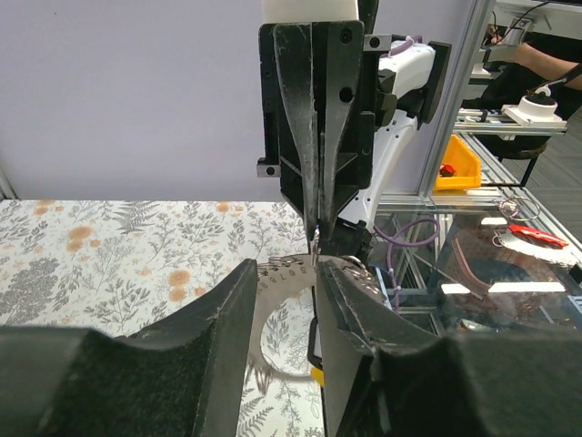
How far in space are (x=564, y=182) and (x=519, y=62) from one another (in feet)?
6.846

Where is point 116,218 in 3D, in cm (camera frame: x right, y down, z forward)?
(-39.1, -1.0, 78.0)

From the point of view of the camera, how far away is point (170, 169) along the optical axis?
84.2cm

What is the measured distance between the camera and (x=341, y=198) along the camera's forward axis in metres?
0.219

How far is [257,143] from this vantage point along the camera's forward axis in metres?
0.811

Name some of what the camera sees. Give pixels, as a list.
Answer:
- silvery keyring (274, 278)

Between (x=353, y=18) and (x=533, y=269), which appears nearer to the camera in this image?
(x=353, y=18)

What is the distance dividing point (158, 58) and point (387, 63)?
49.5 cm

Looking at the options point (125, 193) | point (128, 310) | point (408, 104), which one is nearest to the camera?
point (408, 104)

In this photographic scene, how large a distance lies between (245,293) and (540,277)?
761 millimetres

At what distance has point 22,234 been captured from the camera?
2.390ft

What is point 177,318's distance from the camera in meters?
0.084

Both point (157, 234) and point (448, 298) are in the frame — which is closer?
point (448, 298)

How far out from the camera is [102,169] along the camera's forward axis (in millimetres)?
836

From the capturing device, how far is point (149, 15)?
25.53 inches

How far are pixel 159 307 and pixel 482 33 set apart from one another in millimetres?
770

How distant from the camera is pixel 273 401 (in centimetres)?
47.9

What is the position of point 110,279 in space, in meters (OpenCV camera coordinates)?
(-0.332, 0.103, 0.639)
